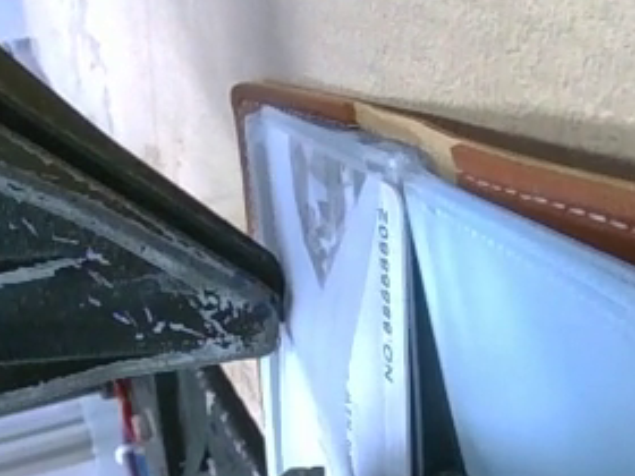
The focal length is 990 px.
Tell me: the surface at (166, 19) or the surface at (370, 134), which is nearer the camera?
surface at (370, 134)
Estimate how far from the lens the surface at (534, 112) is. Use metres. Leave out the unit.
0.109
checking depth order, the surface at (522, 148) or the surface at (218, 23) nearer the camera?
surface at (522, 148)
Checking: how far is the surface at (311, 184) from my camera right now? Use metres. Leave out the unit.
0.156
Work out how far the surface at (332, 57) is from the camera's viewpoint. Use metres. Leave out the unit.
0.162
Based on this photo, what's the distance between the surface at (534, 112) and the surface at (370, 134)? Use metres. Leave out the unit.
0.038
